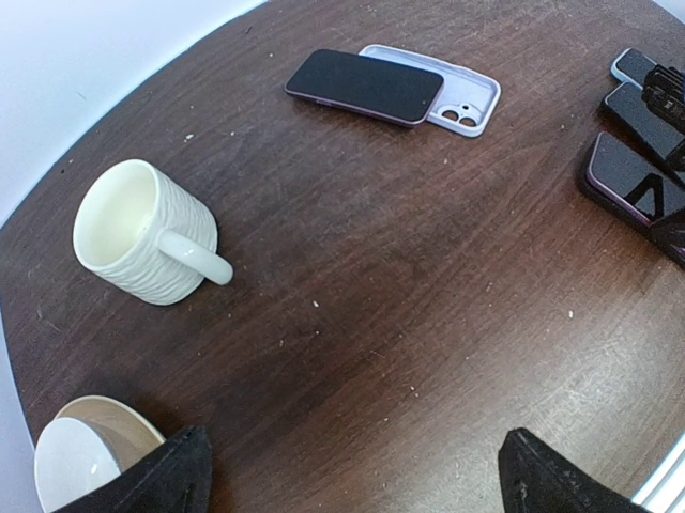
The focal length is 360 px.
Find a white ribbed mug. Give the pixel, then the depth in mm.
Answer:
[145, 231], 212 mm

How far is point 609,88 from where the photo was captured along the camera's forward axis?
29.6 centimetres

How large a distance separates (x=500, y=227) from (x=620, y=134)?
0.609 feet

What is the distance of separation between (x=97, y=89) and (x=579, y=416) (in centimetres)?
66.3

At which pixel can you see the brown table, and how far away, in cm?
[353,353], 25.3 cm

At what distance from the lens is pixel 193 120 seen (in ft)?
1.16

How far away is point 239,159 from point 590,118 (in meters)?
0.35

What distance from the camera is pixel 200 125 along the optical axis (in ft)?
1.14

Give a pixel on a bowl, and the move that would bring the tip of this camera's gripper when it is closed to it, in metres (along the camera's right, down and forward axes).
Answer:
(81,460), offset (-0.202, 0.091, 0.096)

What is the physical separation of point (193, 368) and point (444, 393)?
196mm

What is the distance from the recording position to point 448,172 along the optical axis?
11.31 inches

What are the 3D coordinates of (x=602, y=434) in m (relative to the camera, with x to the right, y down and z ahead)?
(0.187, 0.125, 0.205)

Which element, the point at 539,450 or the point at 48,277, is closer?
the point at 539,450

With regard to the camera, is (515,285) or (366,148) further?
(366,148)

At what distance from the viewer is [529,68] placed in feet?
1.03

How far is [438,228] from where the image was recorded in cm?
27.4

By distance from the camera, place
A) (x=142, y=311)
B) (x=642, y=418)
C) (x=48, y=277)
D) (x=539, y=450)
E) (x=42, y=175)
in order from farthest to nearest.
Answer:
(x=42, y=175) > (x=48, y=277) > (x=142, y=311) > (x=642, y=418) > (x=539, y=450)

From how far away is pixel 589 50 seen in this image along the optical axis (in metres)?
0.32

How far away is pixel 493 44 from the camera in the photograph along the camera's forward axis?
0.33 meters

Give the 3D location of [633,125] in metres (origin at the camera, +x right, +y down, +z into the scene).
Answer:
(0.279, -0.141, 0.263)
